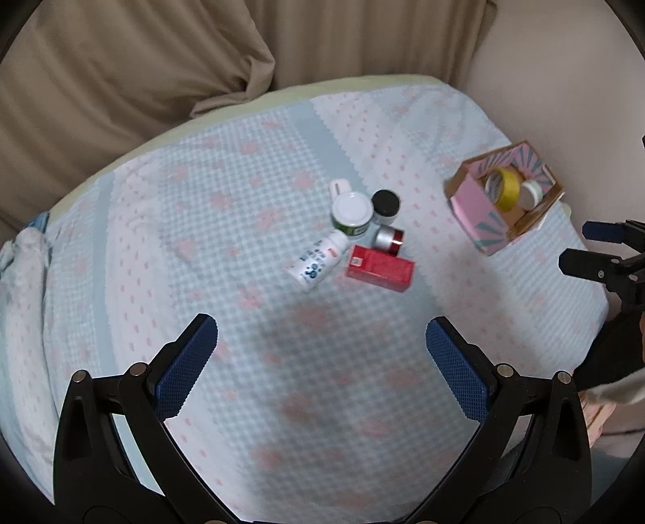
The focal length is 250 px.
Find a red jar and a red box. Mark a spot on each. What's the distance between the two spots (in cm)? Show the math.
Red jar: pixel (388, 240), depth ~ 39.8 cm
Red box: pixel (380, 268), depth ~ 38.1 cm
Offset across the image ~ 4.8 cm
Depth offset = 39.8 - 38.1 = 1.7 cm
Distance = sqrt(offset across the image**2 + depth offset**2) = sqrt(4.8**2 + 1.7**2) = 5.1 cm
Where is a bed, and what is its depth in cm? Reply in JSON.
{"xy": [241, 225], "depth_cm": 44.6}
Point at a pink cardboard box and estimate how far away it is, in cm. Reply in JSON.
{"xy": [472, 212], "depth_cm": 42.4}
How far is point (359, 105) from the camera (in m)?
0.602
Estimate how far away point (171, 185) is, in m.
0.484
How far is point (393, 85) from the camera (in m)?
0.670
